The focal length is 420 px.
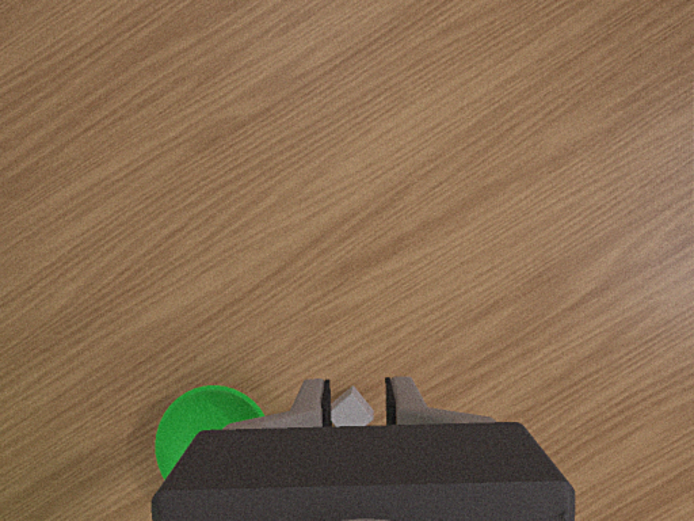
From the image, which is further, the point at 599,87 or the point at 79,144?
the point at 79,144

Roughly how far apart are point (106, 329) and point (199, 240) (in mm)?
94

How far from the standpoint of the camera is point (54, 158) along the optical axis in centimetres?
31.5

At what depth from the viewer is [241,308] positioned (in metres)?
0.300

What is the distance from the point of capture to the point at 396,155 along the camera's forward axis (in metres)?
0.298

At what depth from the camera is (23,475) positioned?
305 millimetres

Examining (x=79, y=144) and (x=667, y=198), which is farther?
(x=79, y=144)

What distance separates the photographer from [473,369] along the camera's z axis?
28.7 cm

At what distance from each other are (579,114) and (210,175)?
0.264 m

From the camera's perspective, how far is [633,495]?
0.276 m

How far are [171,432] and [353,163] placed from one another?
223 millimetres

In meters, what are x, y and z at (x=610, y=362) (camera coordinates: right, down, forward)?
(0.177, 0.069, 0.281)

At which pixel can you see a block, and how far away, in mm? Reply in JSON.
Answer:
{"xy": [351, 410], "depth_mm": 270}

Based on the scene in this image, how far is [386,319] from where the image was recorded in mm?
292

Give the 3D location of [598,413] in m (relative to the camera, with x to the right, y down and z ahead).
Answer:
(0.168, 0.102, 0.280)

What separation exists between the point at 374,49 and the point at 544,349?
0.242m

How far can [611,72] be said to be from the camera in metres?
0.290
